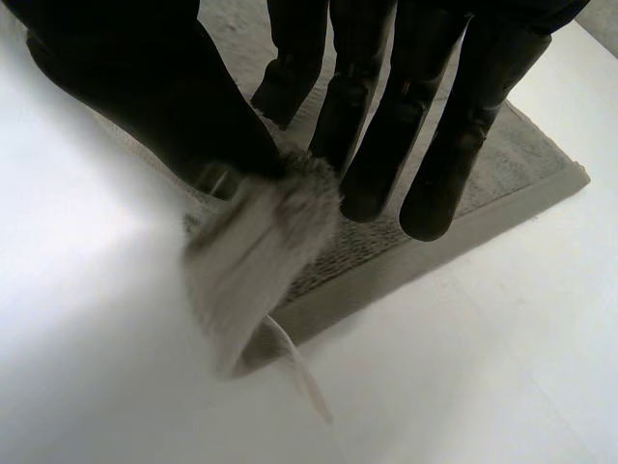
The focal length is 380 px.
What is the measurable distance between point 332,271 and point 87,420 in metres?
0.114

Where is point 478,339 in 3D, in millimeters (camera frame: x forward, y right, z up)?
(192, 88, -56)

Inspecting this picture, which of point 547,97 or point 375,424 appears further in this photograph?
point 547,97

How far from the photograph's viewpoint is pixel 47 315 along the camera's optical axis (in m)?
0.140

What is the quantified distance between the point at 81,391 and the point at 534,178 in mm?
297

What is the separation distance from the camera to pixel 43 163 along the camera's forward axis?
170 mm

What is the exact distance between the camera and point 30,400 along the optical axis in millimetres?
126

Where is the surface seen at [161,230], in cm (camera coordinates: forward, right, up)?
(16.9, -6.4, -0.1)

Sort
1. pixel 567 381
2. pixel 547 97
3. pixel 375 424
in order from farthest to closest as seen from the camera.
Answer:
pixel 547 97, pixel 567 381, pixel 375 424

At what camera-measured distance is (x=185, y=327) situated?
0.499ft

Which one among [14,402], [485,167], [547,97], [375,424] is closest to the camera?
[14,402]

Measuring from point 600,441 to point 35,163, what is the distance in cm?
29.9

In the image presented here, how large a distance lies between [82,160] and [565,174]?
32.4 cm

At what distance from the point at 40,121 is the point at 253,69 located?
0.120 metres

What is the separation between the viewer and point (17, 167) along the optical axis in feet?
0.546

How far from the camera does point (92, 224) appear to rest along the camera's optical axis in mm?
161

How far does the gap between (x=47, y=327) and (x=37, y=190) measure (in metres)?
0.062

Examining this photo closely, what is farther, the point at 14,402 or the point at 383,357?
the point at 383,357

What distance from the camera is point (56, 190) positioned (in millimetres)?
165

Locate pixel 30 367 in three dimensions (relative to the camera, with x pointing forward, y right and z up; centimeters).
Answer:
(13.0, -9.5, -4.8)

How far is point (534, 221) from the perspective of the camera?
25.1 cm

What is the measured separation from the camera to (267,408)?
147 millimetres
